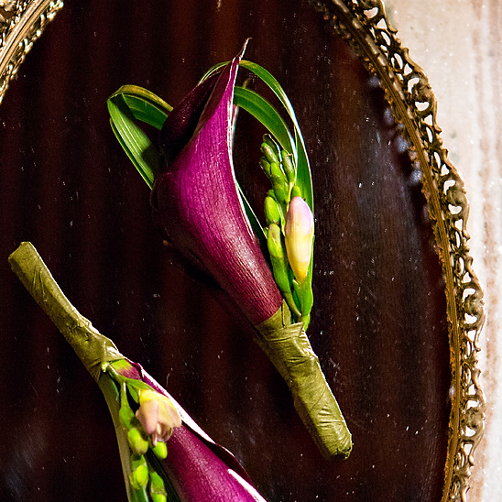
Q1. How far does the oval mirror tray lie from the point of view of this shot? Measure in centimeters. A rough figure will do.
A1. 32 cm

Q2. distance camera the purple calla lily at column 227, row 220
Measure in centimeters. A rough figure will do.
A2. 32 cm

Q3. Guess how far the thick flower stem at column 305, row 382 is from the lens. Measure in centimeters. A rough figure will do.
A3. 32 cm

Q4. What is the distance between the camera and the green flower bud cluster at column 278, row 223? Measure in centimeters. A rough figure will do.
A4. 33 cm

